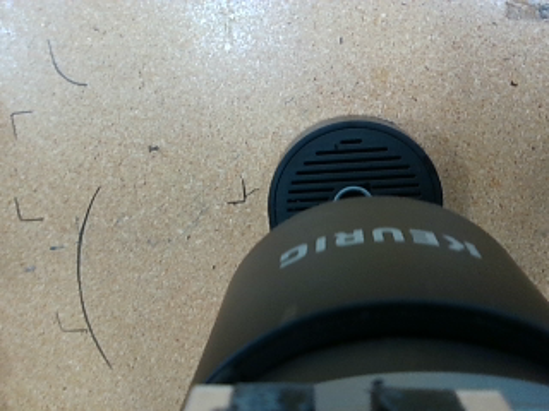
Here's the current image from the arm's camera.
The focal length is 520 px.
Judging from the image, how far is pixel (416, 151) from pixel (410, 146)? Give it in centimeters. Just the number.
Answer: 0.5
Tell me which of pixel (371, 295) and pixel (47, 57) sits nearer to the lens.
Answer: pixel (371, 295)
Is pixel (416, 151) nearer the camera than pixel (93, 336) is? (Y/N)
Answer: Y.
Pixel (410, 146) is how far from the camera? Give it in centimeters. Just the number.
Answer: 34.5
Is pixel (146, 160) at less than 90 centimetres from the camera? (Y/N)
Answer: Y.
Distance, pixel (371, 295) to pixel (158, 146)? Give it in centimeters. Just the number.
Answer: 30.4
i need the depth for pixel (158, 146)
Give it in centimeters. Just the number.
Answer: 39.0
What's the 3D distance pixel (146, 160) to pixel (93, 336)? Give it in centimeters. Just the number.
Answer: 16.4
